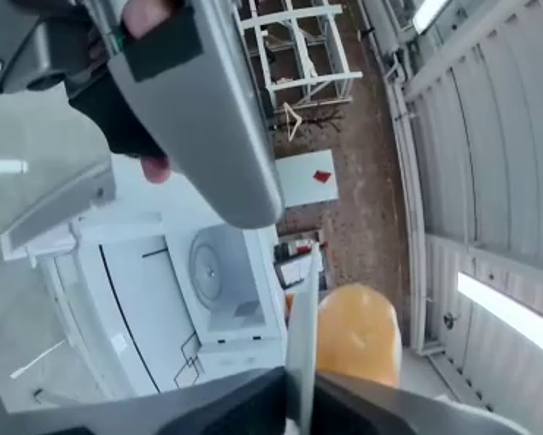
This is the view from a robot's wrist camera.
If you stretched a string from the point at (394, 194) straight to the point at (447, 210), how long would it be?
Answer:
About 73.5 cm apart.
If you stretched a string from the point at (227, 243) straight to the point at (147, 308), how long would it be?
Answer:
About 35.3 cm apart.
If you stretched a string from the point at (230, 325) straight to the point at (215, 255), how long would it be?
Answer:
About 25.4 cm apart.
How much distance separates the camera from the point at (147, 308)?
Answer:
I'd say 43.3 cm.
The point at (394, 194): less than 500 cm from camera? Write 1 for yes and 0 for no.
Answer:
1
